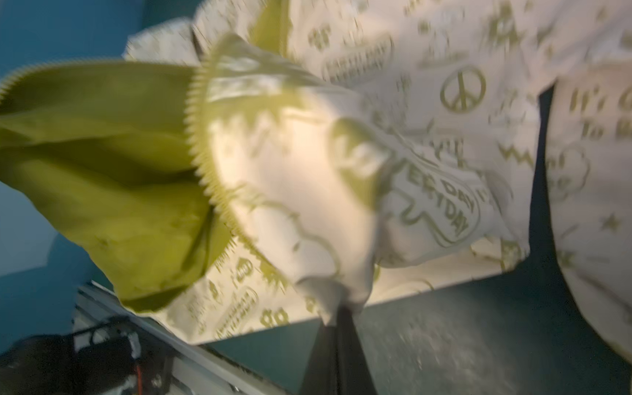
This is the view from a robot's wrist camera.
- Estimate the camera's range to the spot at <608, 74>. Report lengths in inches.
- 4.8 inches
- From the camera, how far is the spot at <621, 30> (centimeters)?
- 11.9 centimeters
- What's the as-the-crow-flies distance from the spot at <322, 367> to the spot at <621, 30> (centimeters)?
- 21.5 centimeters
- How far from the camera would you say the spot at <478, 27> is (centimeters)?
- 15.9 centimeters
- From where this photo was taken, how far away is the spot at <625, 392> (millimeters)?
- 125 millimeters
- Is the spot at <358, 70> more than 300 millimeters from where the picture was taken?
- No
